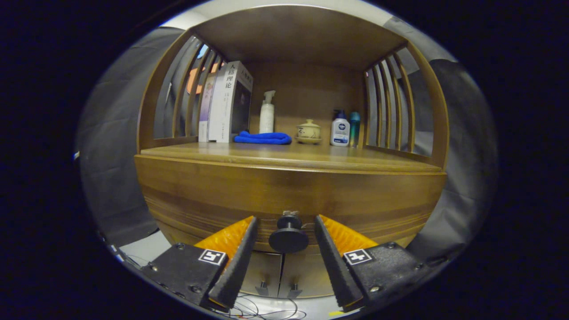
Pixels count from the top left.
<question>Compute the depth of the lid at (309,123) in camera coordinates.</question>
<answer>42.4 cm</answer>
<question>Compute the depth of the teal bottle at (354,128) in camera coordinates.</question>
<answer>45.7 cm</answer>
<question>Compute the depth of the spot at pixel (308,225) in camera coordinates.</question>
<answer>14.4 cm</answer>
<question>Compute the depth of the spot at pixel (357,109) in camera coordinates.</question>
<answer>45.6 cm</answer>
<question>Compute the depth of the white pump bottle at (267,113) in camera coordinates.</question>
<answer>42.7 cm</answer>
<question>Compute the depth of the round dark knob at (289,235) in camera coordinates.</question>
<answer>11.0 cm</answer>
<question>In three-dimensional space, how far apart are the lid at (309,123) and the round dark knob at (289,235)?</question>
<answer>38.2 cm</answer>
